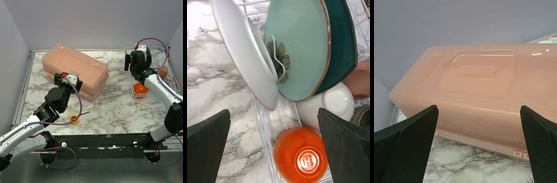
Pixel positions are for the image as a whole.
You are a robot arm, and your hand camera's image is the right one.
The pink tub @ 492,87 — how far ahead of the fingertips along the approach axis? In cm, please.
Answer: 11.5 centimeters
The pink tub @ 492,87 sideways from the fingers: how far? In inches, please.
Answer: 0.8 inches right
